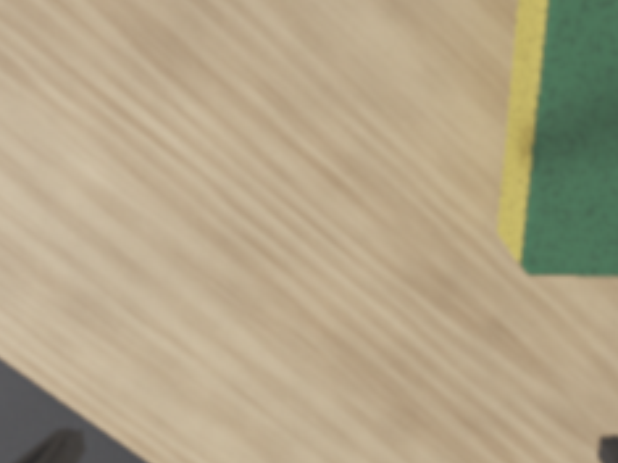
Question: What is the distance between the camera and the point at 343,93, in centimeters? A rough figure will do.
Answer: The range from the camera to the point at 343,93 is 24cm.

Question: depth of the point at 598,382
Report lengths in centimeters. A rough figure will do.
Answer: From where the picture was taken, the point at 598,382 is about 27cm away.

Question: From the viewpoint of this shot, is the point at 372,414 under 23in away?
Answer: yes

